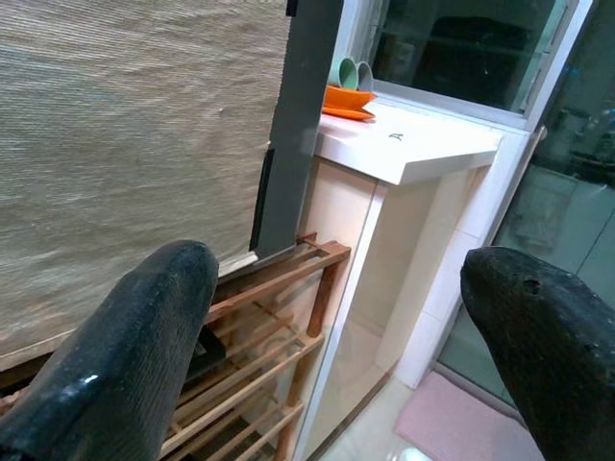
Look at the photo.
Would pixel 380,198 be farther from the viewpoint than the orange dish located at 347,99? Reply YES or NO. NO.
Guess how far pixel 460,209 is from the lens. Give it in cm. It's roughly 100.7 cm from the lens.
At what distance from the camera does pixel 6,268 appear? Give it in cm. Pixel 6,268 sits about 24.8 cm away.
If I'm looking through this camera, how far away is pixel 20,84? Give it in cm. 22.1 cm or so.
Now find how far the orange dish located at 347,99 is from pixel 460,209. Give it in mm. My estimate is 419 mm.
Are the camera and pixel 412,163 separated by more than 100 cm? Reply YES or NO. NO.
